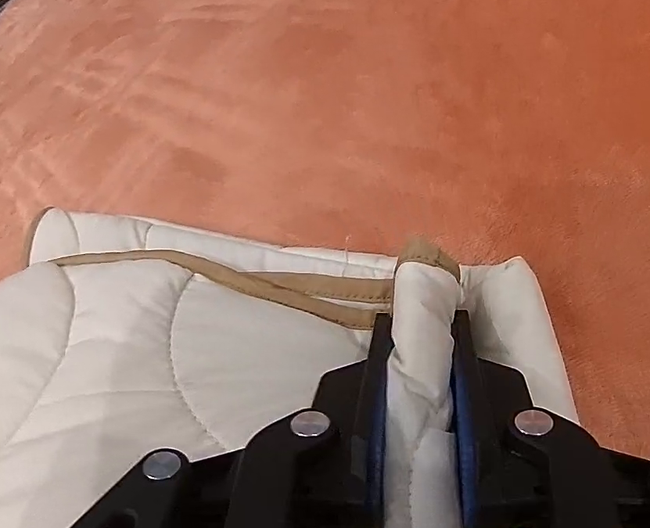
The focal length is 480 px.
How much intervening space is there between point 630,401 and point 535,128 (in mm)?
98

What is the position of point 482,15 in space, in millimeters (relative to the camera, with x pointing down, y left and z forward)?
(-115, -69, 195)

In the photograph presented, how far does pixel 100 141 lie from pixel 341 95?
161 millimetres

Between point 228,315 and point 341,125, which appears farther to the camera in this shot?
point 341,125

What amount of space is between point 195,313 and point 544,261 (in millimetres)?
108

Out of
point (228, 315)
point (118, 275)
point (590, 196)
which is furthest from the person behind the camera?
point (118, 275)

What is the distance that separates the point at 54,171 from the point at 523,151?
27.5cm

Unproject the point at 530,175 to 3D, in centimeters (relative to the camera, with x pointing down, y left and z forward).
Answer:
(-2.8, -6.5, 14.2)

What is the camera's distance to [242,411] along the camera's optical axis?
130 millimetres

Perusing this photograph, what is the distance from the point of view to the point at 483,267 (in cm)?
12.9

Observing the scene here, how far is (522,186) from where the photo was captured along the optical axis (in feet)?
0.466

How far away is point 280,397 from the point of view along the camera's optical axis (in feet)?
0.425

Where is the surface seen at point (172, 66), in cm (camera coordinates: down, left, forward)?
(-12.0, 10.1, 28.0)

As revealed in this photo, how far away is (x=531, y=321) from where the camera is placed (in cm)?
11.0

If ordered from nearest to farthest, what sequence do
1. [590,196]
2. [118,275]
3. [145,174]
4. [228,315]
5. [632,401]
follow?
[632,401]
[590,196]
[228,315]
[118,275]
[145,174]

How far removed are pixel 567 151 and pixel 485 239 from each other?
43 millimetres

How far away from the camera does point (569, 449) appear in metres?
0.068

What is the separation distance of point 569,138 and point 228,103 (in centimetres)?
16.1

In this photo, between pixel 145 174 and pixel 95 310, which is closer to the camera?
pixel 95 310

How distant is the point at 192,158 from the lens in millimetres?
218

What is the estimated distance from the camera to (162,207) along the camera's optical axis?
20.8cm

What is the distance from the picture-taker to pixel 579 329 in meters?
0.113

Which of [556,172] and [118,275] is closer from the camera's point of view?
[556,172]
